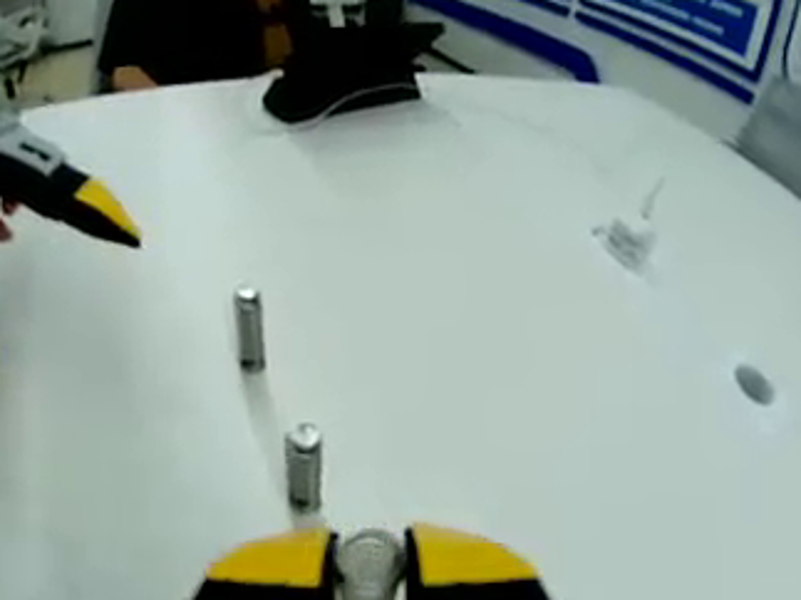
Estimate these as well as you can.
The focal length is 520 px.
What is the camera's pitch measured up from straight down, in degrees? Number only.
50
